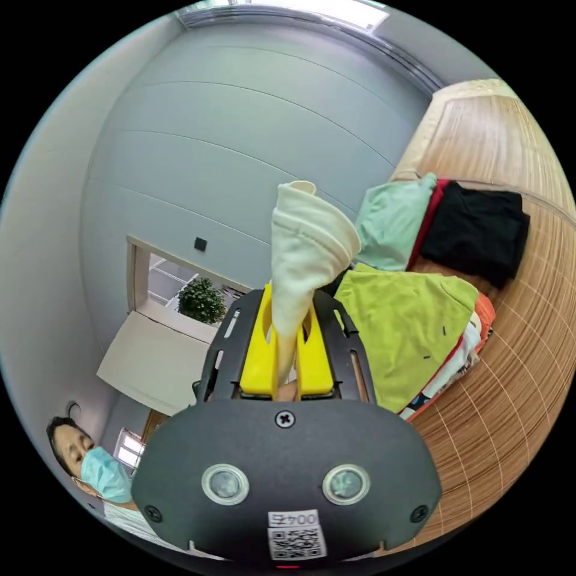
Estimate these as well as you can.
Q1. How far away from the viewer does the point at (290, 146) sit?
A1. 92.7 centimetres

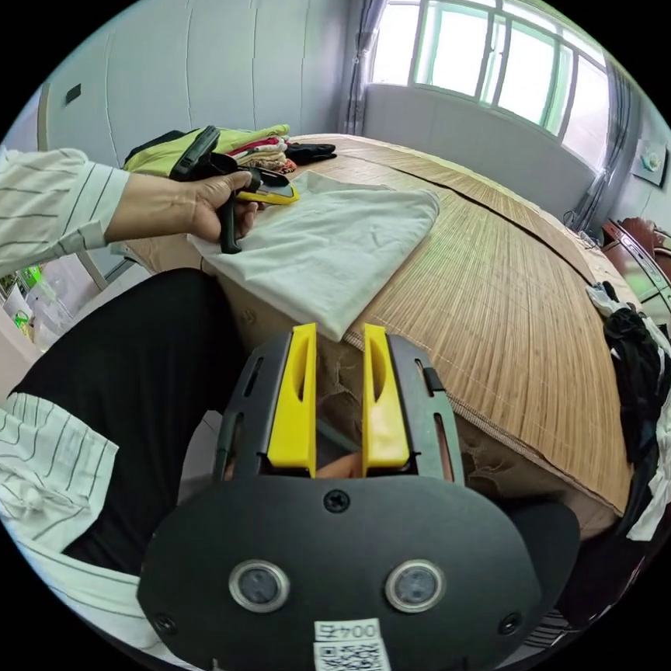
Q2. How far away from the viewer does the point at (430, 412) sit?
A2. 7.1 centimetres

